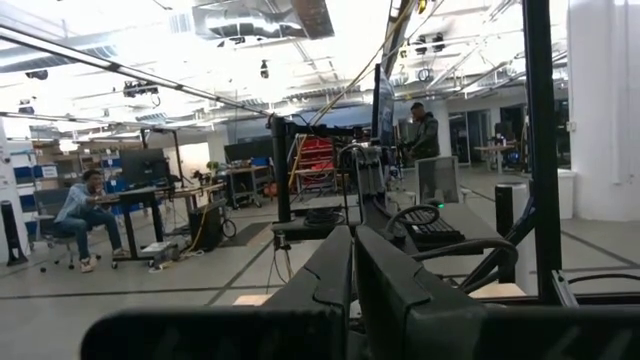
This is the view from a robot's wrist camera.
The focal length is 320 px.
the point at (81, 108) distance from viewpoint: 18.0 feet
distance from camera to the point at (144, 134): 18.5 feet
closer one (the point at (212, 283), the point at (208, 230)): the point at (212, 283)
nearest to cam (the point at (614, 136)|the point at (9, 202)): the point at (614, 136)
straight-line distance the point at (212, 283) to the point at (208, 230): 4.6 feet
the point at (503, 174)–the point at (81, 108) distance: 23.6 feet
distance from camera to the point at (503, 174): 17.4 feet
